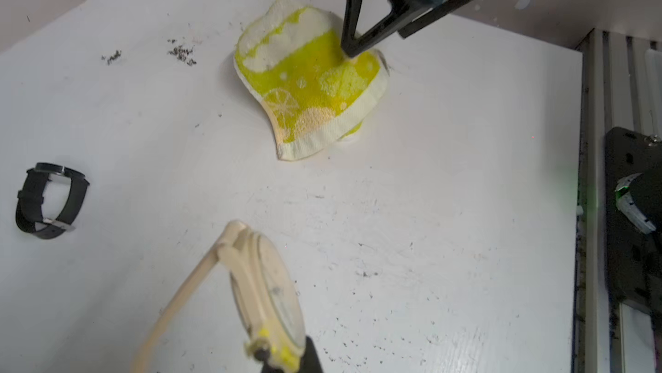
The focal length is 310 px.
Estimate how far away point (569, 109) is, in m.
0.38
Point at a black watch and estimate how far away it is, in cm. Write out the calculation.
Pixel: (28, 211)
Edges: (19, 190), (78, 211)
Apparent span = √((78 − 19)² + (211 − 190)²) = 63 px
True span ≈ 5.5 cm
Distance from the camera = focal length × true span / apparent span = 310 × 5.5 / 63 = 27.1 cm
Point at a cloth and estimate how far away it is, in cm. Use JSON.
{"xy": [316, 91], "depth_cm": 30.1}
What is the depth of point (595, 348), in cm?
24.3
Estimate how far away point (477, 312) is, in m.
0.26
